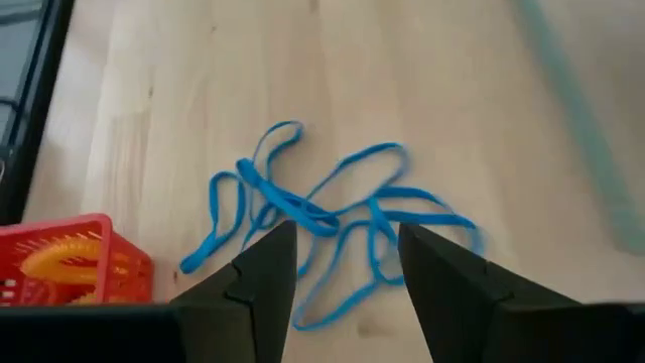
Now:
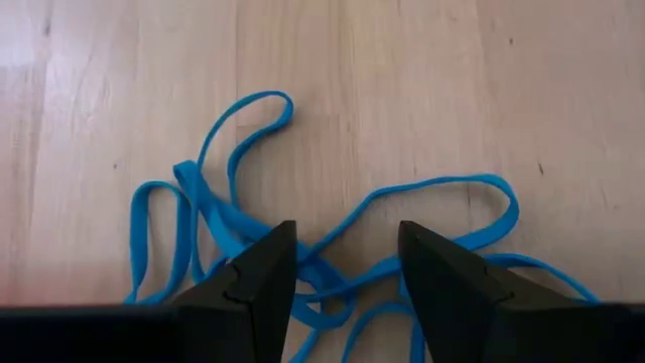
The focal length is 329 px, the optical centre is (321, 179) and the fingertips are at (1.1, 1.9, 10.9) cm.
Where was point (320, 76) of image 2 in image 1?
[315, 114]
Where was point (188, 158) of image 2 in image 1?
[245, 156]
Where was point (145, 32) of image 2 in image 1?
[214, 92]
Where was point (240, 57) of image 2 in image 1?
[271, 106]
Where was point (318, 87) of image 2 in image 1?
[314, 121]
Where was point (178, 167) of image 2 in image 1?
[239, 162]
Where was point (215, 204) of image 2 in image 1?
[260, 181]
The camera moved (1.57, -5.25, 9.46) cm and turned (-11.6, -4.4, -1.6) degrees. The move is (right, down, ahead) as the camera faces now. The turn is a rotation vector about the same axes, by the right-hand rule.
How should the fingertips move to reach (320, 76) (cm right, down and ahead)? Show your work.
Same point in image 1: (315, 114)
Lens distortion: small
Without the rotation = (315, 114) rotated by (11.6, 4.4, 1.6) degrees = (344, 41)
Shift in y = 41 − 76 = -35 px
Pixels from centre = 41 − 179 = -138 px
Depth = (focal length × move down − pixels from centre × move ahead) ÷ shift = (329 × (-5.25) − (-138) × 9.46) ÷ (-35) = (-1727.25 − (-1305.48)) ÷ (-35) = -421.77 ÷ (-35) = 12.1 cm
Right of the camera = (x − centre x) × depth ÷ focal length = (320 − 321) × 12.1 ÷ 329 = 0.0 cm
Down from the camera = (y − centre y) × depth ÷ focal length = (76 − 179) × 12.1 ÷ 329 = -3.8 cm
Offset = (right, down, depth) − fingertips = (0.0, -3.8, 12.1) − (1.1, 1.9, 10.9) = (-1.1, -5.7, 1.2) cm
Between the fingers? no
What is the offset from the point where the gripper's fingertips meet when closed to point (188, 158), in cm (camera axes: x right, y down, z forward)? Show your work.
Same point in image 1: (245, 156)
Lens distortion: small
Without the rotation = (245, 156) rotated by (11.6, 4.4, 1.6) degrees = (271, 86)
Shift in x = 271 − 188 = 83 px
Pixels from centre = 271 − 321 = -50 px
Depth = (focal length × move right − pixels from centre × move ahead) ÷ shift = (329 × 1.57 − (-50) × 9.46) ÷ 83 = (516.53 − (-473)) ÷ 83 = 989.53 ÷ 83 = 11.9 cm
Right of the camera = (x − centre x) × depth ÷ focal length = (188 − 321) × 11.9 ÷ 329 = -4.8 cm
Down from the camera = (y − centre y) × depth ÷ focal length = (158 − 179) × 11.9 ÷ 329 = -0.8 cm
Offset = (right, down, depth) − fingertips = (-4.8, -0.8, 11.9) − (1.1, 1.9, 10.9) = (-5.9, -2.7, 1.0) cm
Between the fingers? no
